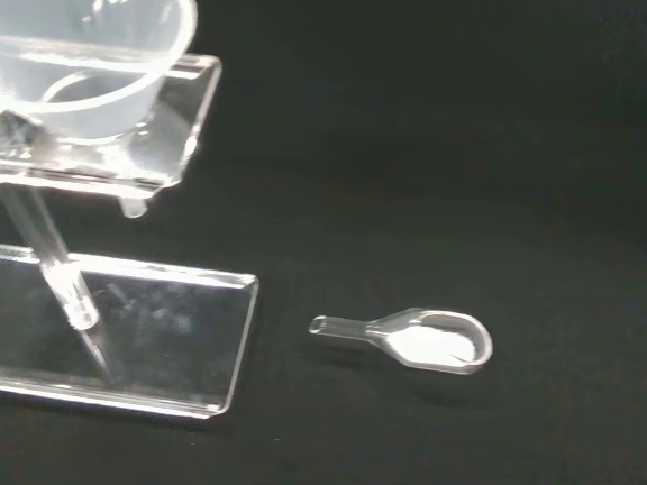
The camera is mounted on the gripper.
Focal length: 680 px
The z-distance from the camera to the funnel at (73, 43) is 28.0 cm.
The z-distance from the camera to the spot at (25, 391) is 39.8 cm.
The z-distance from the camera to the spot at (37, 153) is 26.5 cm.
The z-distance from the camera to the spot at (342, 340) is 42.1 cm.
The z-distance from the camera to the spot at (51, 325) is 42.4 cm.
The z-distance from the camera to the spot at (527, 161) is 52.0 cm.
